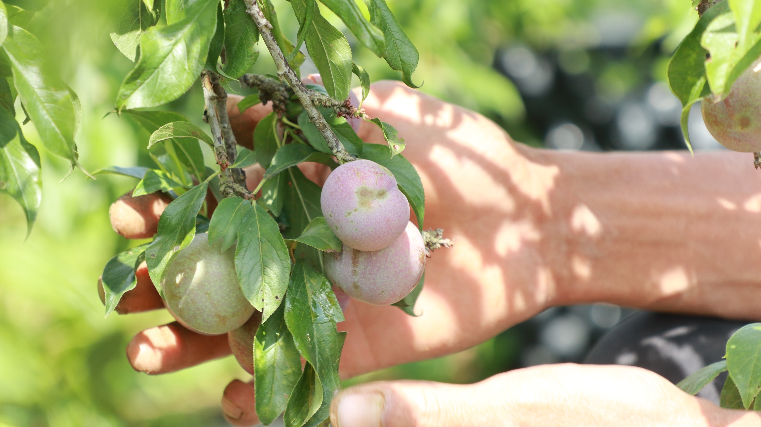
(1) What distance separates the ripening plum fruit seen at (205, 288) from the pink plum seen at (380, 269), in inches? Digits only.
Solution: 3.0
(2) What distance separates the point at (77, 21) from the point at (168, 78), in inches? Digits only.
Solution: 1.9
(3) What distance separates the point at (218, 291) from the point at (53, 140), in inches? Digits only.
Solution: 3.9
(4) How far away does the ripening plum fruit seen at (205, 288) sit from the point where this was shot, in inches? Digits only.
Solution: 11.8
(5) When you look at this photo, can you tell me which of the two, the point at (77, 21) or the point at (218, 291), is positioned farther away from the camera that took it?
Solution: point at (218, 291)
